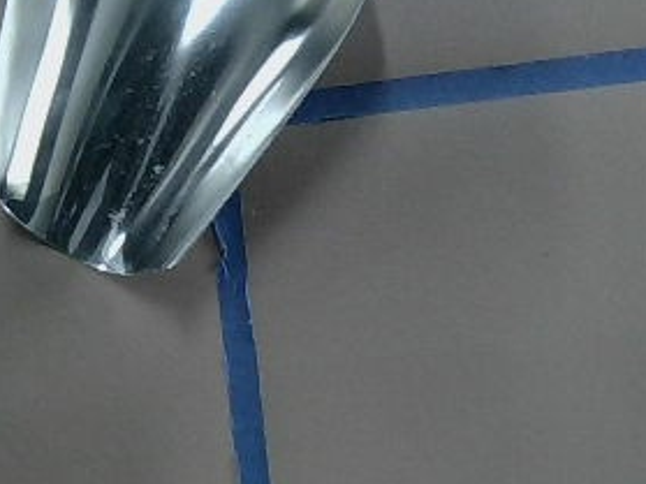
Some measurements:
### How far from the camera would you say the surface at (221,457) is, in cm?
roughly 32.9 cm

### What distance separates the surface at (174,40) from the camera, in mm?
roughly 315 mm

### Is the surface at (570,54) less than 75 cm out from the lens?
yes

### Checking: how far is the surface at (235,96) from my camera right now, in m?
roughly 0.313 m

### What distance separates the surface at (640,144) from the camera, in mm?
roughly 338 mm

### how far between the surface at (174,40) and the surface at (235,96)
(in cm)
roughly 2.4 cm

